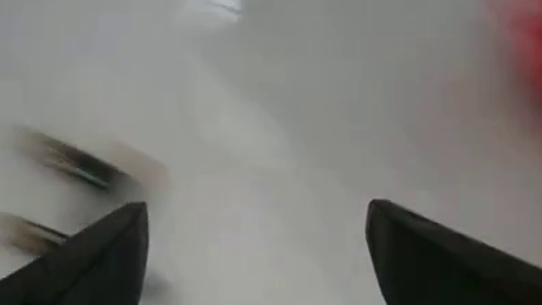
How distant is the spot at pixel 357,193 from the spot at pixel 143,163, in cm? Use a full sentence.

Between the spot at pixel 143,163 and the spot at pixel 357,193, the distance is 11.4 centimetres.

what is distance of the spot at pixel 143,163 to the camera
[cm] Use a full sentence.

In this image, the depth of the spot at pixel 143,163 is roughly 22.5 centimetres.

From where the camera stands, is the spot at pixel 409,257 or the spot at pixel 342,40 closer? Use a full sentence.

Looking at the spot at pixel 409,257 and the spot at pixel 342,40, what sits nearer the lens is the spot at pixel 409,257.

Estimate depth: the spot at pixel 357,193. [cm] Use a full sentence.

The spot at pixel 357,193 is at a depth of 24.2 centimetres.

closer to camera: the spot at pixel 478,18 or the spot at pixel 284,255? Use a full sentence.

Comparing how far the spot at pixel 478,18 and the spot at pixel 284,255 are from the camera, the nearer is the spot at pixel 284,255.

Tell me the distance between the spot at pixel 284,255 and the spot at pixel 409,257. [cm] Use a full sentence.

As the crow flies, the spot at pixel 284,255 to the spot at pixel 409,257 is 13.1 centimetres.

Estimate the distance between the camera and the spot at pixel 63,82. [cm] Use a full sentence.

In camera coordinates, the spot at pixel 63,82 has a depth of 23.9 centimetres.

